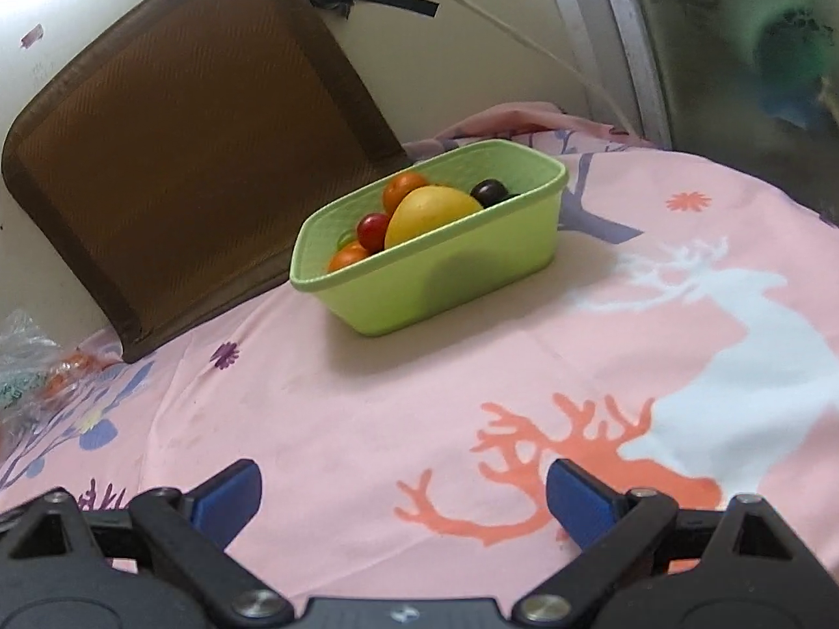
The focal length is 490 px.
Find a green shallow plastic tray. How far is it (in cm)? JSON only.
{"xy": [497, 245], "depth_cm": 25.7}
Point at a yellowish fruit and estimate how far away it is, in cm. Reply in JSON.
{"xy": [429, 207], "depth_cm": 26.4}
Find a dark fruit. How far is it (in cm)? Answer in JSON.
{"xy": [371, 231], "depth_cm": 29.9}
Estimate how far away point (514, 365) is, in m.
0.224
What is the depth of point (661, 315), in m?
0.206
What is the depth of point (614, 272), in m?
0.248
